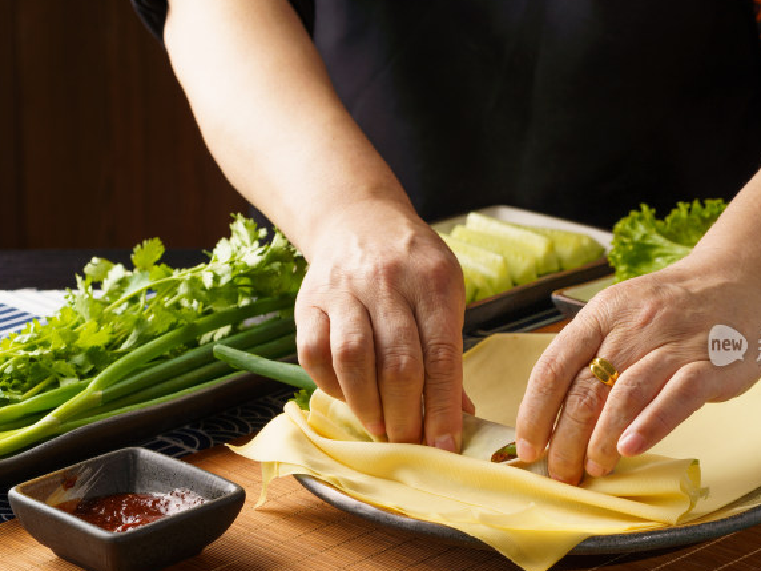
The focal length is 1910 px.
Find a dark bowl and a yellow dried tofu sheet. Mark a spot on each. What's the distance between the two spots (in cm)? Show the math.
Dark bowl: at (135, 541), depth ≈ 87.6 cm
Yellow dried tofu sheet: at (520, 489), depth ≈ 89.9 cm
Gap across the image ≈ 17.9 cm
Depth gap = 89.9 - 87.6 = 2.3 cm
Total distance = √(gap across the image² + depth gap²) = √(17.9² + 2.3²) = 18.0 cm
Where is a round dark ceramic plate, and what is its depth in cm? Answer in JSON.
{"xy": [648, 539], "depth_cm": 86.3}
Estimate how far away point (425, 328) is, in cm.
94.8
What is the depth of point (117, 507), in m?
0.921
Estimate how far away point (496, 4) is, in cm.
143.5
